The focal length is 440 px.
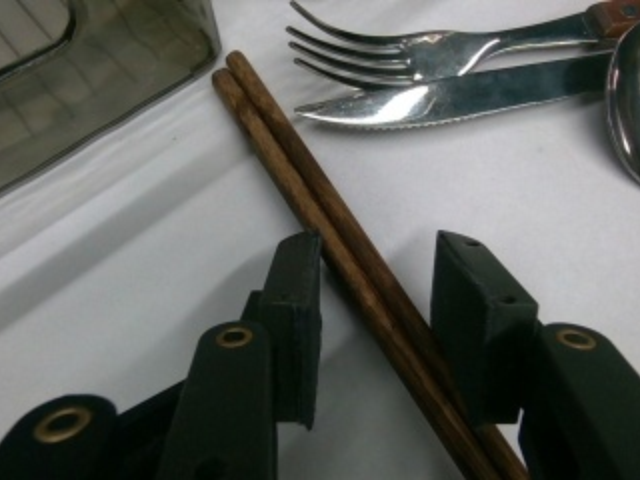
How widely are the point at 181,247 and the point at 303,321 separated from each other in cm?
6.0

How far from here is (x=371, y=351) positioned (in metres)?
0.110

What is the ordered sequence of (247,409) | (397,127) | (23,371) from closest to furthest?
1. (247,409)
2. (23,371)
3. (397,127)

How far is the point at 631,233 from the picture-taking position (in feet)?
0.401

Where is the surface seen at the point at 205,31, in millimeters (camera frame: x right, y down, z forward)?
(-33, -60, 125)

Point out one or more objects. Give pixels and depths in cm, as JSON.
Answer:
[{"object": "fork", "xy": [437, 47], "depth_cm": 13.7}, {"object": "knife", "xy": [457, 97], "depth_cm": 13.0}]

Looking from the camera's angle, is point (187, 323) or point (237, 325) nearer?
point (237, 325)

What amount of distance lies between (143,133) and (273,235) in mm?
50

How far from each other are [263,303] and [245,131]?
0.245 feet

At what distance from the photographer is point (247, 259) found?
11.7 centimetres

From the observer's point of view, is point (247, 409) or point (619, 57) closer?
point (247, 409)

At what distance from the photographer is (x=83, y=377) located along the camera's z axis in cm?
10.6

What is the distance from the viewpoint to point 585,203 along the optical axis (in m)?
0.125

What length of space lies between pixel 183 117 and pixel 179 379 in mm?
75

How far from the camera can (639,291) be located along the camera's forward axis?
117 mm

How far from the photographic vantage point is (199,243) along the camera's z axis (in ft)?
0.387

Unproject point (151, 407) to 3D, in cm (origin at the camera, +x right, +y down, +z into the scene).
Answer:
(-2.4, 2.4, 6.3)

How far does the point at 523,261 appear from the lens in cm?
11.9
